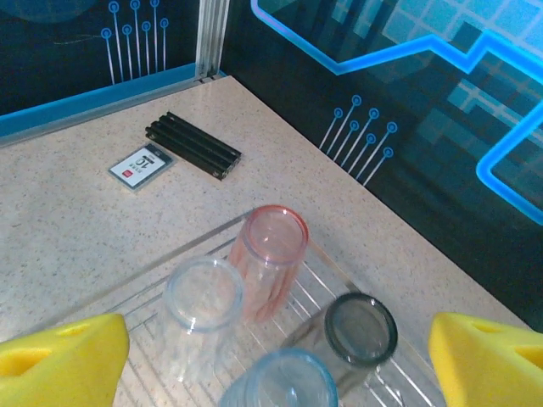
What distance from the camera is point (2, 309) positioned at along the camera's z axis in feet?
1.152

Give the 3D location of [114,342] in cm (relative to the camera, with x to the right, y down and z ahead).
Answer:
(-4.2, 3.6, 8.7)

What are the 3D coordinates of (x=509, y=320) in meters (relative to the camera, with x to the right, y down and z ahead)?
(0.369, 0.177, 0.512)

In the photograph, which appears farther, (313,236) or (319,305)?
(313,236)

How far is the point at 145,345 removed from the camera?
365 millimetres

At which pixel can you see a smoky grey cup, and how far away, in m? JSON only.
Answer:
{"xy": [360, 331], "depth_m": 0.259}

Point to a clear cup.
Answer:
(199, 305)

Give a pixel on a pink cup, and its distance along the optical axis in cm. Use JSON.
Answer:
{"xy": [270, 254], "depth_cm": 28.4}

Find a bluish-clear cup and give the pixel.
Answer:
[280, 381]

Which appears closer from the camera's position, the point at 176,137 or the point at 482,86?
the point at 482,86

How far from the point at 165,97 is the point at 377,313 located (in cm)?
53.6

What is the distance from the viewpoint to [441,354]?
0.087 meters

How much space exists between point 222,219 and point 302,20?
35.2 cm

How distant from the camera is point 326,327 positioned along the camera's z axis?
25.8cm

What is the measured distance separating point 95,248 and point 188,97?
34.5cm

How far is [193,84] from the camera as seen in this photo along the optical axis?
68.9 cm

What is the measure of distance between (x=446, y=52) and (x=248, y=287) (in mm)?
388

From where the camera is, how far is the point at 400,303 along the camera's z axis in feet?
1.573

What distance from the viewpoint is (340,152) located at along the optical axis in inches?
24.15

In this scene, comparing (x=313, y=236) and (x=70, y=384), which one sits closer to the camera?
(x=70, y=384)

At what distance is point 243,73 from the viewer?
69.3cm
